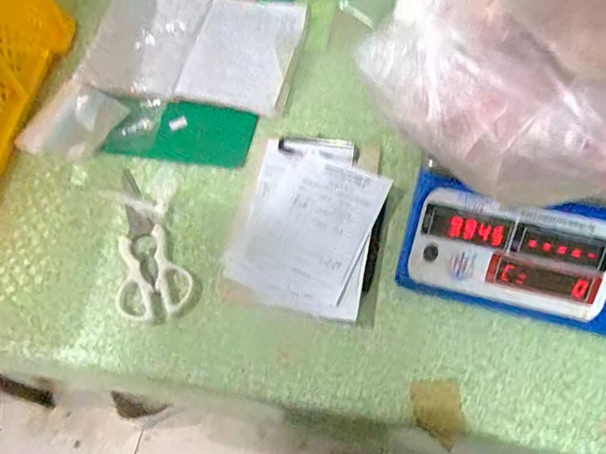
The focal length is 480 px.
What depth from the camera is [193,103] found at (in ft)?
2.08

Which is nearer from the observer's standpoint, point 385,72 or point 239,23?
point 385,72

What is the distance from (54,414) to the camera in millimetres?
1182

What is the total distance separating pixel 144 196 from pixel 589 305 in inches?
18.85

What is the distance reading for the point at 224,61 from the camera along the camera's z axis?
0.67m

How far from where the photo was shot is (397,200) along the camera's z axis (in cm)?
56.0

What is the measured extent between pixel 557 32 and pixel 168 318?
0.41 m

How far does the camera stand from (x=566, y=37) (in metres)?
0.27

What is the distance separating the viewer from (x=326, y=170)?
565 mm

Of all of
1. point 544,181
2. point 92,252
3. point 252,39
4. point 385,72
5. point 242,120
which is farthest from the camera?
point 252,39

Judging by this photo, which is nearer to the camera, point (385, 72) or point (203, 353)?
point (385, 72)

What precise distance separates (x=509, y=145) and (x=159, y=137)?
430 millimetres

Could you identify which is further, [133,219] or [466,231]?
[133,219]

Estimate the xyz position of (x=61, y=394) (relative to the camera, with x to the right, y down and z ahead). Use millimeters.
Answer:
(-596, 416, 1193)

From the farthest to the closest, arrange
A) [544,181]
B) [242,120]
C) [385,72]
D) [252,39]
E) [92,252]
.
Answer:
[252,39]
[242,120]
[92,252]
[385,72]
[544,181]

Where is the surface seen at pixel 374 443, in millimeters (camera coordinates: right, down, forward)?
(172, 521, 1127)

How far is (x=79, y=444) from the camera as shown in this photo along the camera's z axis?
3.831 ft

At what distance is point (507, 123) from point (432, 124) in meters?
0.05

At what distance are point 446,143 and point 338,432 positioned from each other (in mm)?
968

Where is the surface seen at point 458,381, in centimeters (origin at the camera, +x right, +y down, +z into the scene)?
(14.9, 14.9, 45.4)

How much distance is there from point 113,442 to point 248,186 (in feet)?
3.04

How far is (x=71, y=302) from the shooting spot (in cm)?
50.4

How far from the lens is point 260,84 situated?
64.6 cm
